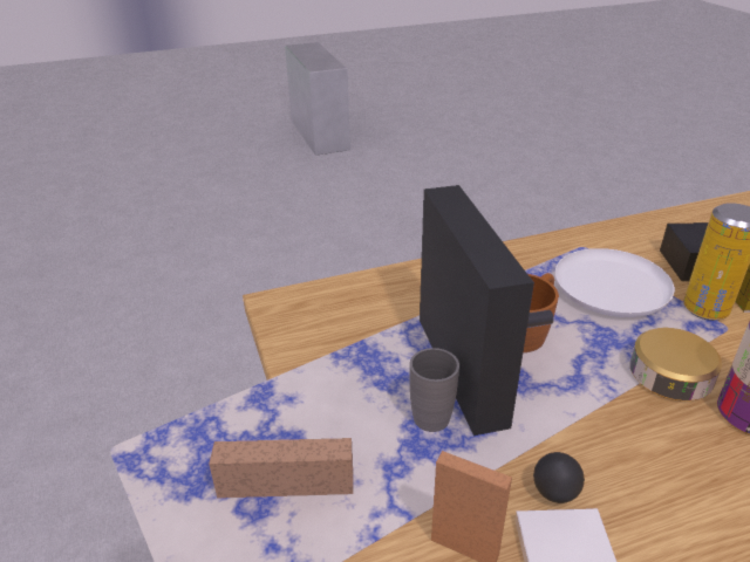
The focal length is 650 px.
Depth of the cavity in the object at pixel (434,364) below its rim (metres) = 0.07
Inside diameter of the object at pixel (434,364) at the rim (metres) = 0.04
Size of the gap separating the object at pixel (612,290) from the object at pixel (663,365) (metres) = 0.05
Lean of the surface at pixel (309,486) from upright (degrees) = 0
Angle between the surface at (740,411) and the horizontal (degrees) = 90
